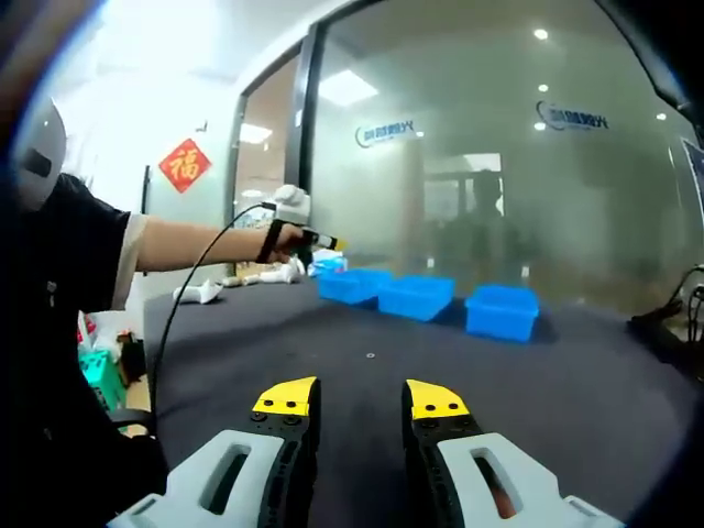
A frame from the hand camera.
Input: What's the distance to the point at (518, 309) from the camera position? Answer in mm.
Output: 288mm
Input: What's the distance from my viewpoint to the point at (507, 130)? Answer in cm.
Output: 46.9cm
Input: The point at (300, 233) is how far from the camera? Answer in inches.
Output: 16.6in
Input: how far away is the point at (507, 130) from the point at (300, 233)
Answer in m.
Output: 0.616m
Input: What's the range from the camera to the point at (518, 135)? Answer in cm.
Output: 45.4cm
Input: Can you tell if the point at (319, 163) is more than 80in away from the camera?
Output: No
